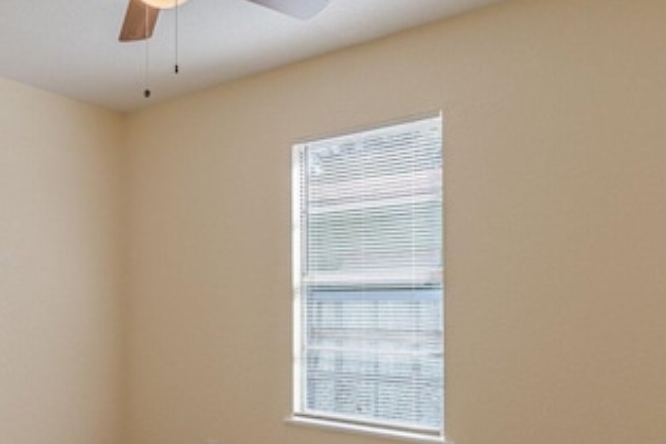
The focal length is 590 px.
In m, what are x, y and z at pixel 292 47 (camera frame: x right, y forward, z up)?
(-0.25, 3.39, 0.93)

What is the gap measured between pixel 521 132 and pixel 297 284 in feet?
4.59

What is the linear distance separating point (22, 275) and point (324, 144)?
2017mm

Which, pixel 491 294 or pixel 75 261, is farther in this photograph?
pixel 75 261

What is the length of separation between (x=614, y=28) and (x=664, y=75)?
0.28 m

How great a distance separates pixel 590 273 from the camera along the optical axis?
9.24 ft

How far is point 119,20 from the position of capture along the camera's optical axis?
2842 millimetres

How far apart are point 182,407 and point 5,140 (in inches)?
81.2

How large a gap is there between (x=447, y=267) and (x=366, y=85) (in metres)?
1.07

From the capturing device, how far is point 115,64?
3.35 m

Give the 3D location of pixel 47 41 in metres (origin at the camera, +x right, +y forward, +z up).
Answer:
(-1.48, 2.97, 0.94)

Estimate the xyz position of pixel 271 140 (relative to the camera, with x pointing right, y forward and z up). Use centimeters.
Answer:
(-39, 367, 48)

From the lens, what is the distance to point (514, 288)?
2.96m

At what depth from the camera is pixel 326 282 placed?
139 inches

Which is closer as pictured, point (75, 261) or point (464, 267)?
point (464, 267)

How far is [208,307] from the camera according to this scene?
3779 mm

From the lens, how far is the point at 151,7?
2.30m

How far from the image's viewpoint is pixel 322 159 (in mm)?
3613

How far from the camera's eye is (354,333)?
3.40 meters

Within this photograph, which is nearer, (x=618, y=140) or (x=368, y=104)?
(x=618, y=140)

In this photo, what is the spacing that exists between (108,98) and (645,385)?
338 centimetres
